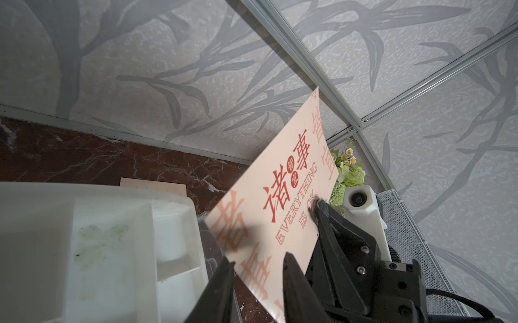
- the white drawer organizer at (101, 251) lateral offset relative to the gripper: 13.6 cm to the left.
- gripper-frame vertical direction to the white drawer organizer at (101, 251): Down.
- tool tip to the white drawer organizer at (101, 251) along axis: 4.5 cm.
